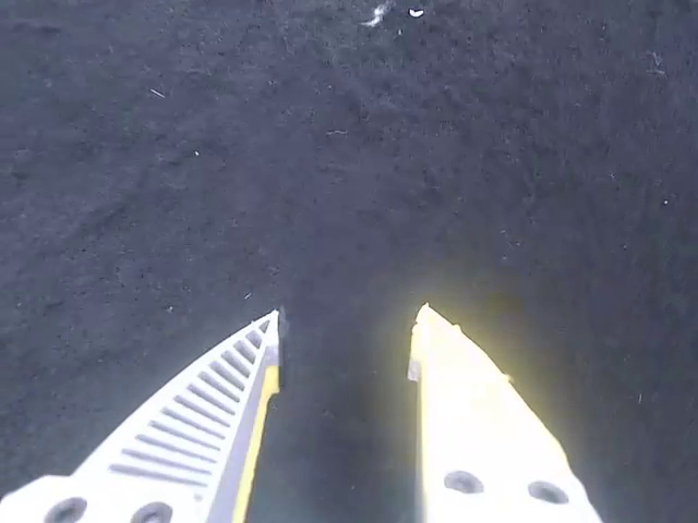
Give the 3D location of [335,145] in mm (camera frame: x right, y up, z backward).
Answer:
(0, 41, -186)

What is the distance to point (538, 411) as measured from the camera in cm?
19.0

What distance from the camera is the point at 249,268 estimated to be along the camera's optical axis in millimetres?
173

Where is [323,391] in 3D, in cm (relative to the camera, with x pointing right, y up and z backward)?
(-0.5, -4.9, -17.7)

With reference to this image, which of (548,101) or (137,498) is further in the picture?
(548,101)

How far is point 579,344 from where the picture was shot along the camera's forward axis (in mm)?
196

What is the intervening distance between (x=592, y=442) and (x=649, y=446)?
0.083 ft

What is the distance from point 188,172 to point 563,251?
0.483 ft

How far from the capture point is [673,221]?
0.21 meters

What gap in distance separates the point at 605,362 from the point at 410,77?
136 mm

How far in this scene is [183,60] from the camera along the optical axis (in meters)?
0.18

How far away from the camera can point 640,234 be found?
0.21m

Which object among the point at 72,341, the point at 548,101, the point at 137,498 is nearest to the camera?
the point at 137,498

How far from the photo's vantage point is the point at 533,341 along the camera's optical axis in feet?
0.63

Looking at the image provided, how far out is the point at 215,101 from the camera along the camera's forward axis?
0.582ft

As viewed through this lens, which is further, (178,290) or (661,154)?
(661,154)

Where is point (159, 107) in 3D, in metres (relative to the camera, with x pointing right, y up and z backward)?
(-0.062, 0.051, -0.174)

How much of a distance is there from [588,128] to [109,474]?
209 millimetres

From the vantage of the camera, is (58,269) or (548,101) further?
(548,101)

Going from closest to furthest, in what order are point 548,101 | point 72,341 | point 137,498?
1. point 137,498
2. point 72,341
3. point 548,101

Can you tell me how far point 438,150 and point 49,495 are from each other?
0.17 meters

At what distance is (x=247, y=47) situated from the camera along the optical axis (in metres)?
0.18

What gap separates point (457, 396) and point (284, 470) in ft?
0.32
